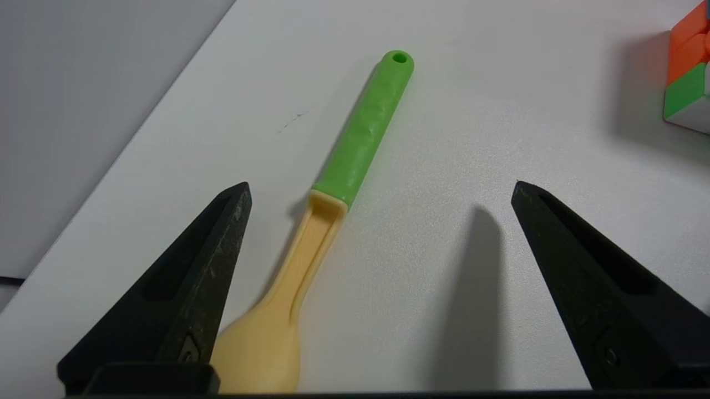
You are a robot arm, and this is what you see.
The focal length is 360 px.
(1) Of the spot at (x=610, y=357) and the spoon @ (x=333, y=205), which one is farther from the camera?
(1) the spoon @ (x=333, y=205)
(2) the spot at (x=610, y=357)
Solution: 1
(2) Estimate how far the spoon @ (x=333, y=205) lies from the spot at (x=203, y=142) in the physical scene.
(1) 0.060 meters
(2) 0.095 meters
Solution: 1
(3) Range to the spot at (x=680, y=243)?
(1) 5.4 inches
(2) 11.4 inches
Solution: 1
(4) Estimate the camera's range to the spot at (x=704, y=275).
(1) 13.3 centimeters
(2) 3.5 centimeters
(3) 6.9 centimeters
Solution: 1
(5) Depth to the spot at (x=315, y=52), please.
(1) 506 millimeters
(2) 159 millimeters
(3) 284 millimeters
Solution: 2
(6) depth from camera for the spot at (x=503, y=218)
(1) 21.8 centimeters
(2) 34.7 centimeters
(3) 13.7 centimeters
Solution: 3
